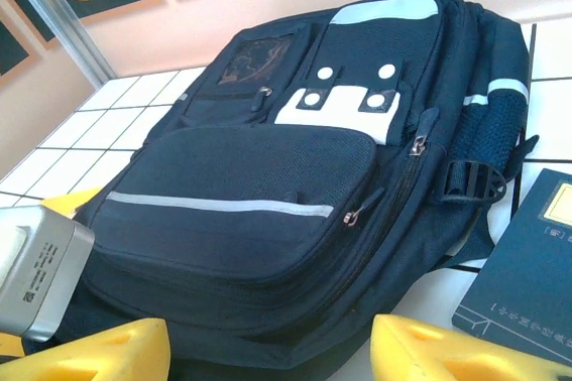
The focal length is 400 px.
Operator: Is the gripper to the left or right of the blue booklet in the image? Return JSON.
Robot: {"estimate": "left"}
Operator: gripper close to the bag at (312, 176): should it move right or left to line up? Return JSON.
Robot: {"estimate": "right"}
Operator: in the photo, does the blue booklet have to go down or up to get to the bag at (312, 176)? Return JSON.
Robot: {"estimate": "up"}
